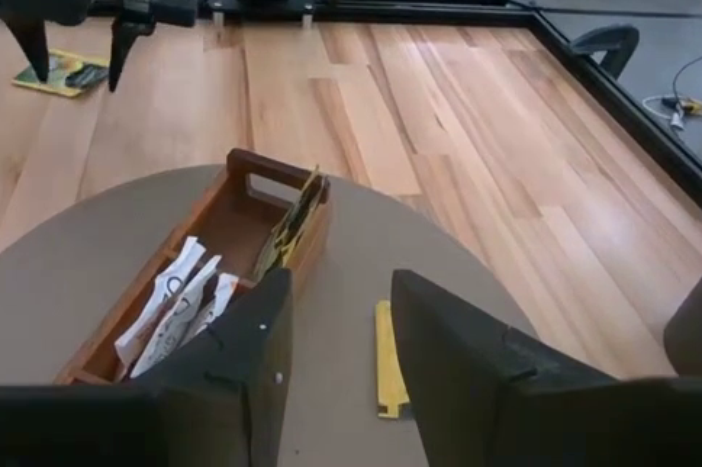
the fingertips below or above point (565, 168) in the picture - below
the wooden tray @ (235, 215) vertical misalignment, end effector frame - down 0.06m
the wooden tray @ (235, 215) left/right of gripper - left
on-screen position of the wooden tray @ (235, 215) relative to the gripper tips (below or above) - above
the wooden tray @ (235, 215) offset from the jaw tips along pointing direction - 0.20m
